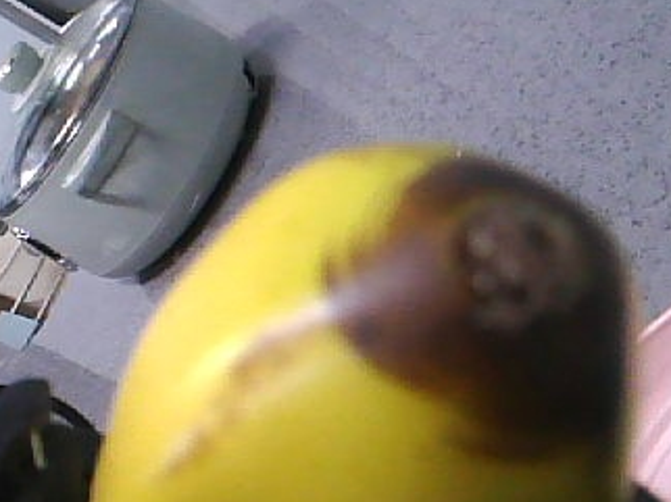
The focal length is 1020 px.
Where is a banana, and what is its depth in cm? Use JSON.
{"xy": [361, 484], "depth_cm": 6.3}
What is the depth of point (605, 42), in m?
0.504
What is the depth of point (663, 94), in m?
0.448
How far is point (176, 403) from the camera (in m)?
0.069
